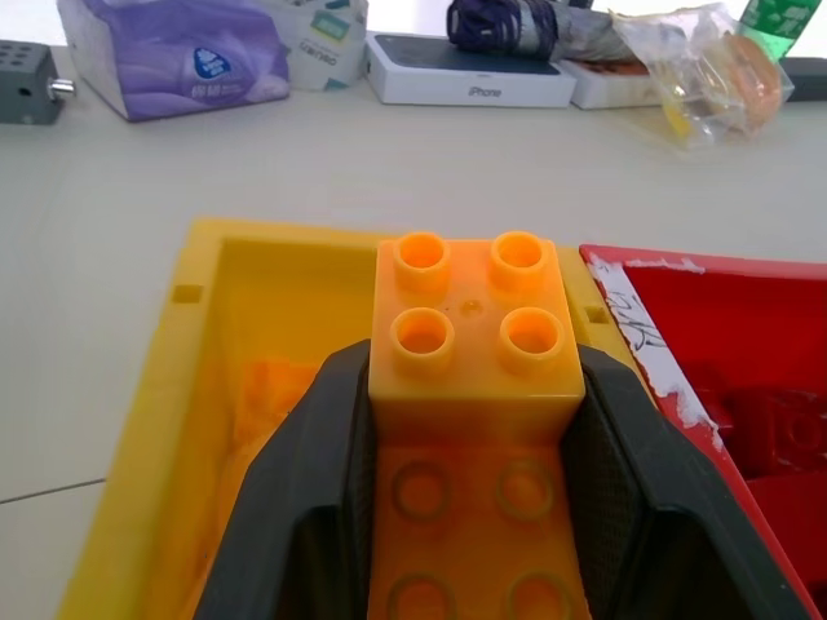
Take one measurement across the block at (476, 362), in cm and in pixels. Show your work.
Physical size ≈ 3.5 cm
Edge pixels: (476, 240), (476, 442)
Apparent size = 442 - 240 = 202 px
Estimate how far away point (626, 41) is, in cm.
46.2
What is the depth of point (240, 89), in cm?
36.1
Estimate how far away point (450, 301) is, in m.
0.084
